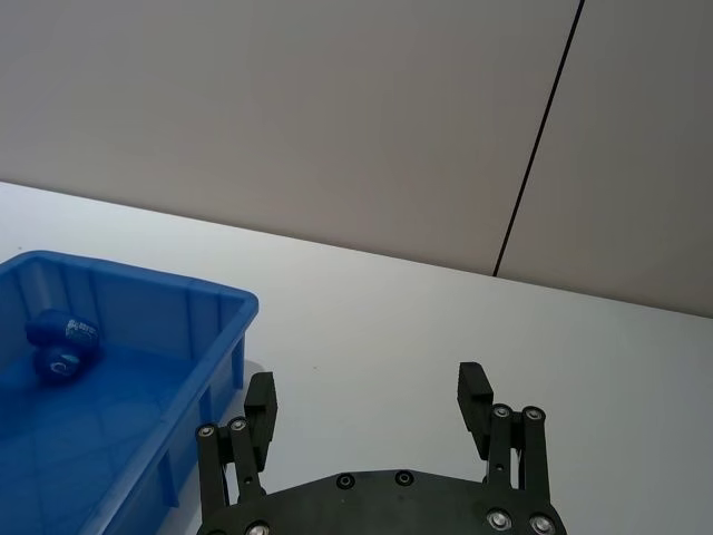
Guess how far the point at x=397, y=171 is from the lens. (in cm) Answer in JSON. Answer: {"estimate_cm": 49.6}
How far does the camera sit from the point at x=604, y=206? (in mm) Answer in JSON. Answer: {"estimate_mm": 476}
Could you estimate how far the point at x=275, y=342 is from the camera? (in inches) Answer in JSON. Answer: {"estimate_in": 15.0}
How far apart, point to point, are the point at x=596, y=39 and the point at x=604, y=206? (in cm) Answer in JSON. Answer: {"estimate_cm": 16.9}
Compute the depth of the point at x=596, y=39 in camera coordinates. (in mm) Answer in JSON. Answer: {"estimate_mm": 405}
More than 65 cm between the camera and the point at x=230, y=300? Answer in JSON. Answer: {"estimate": false}
